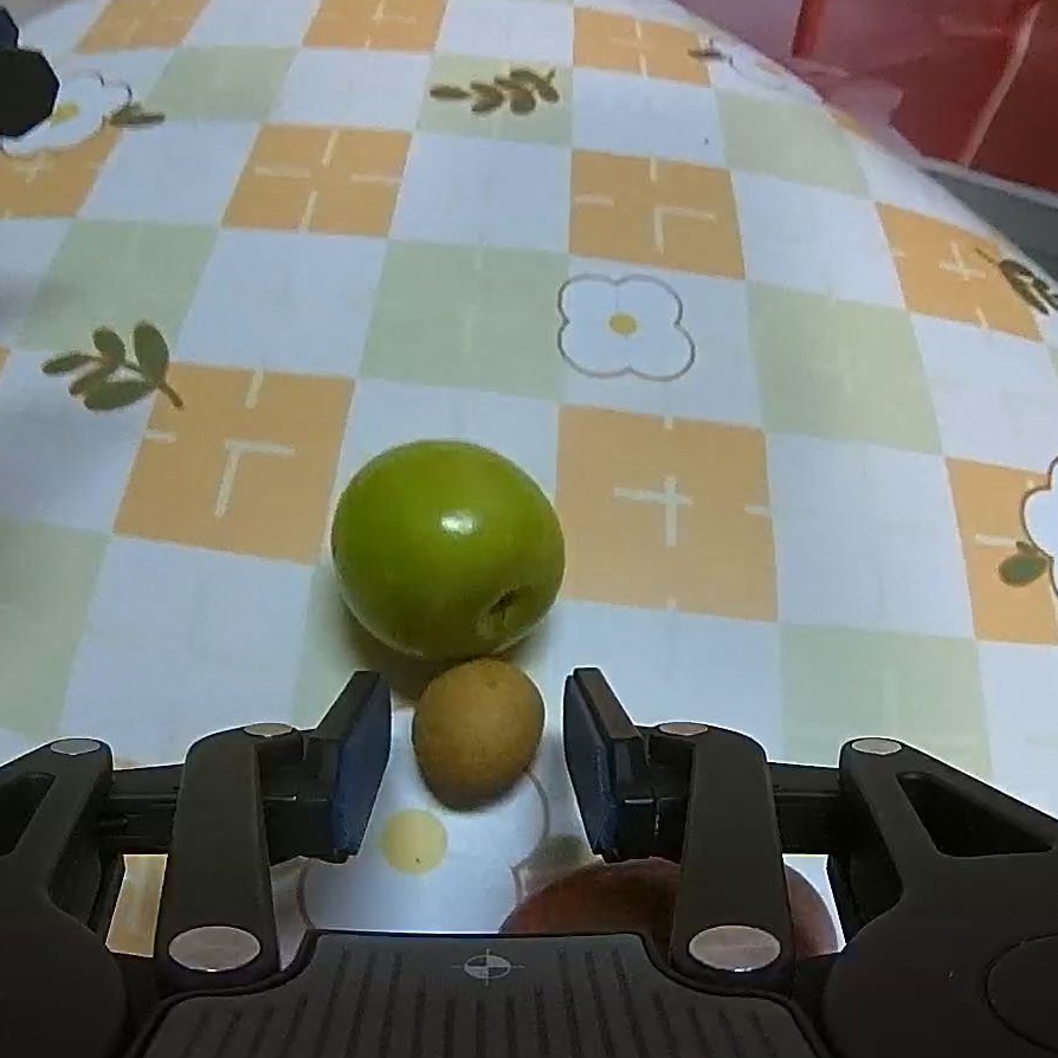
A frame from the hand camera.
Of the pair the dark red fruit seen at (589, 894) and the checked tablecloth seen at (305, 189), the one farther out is the checked tablecloth.
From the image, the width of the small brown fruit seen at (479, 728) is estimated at 3 cm.
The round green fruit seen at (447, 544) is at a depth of 16 cm.
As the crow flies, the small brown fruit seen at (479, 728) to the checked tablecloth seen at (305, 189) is 19 cm.
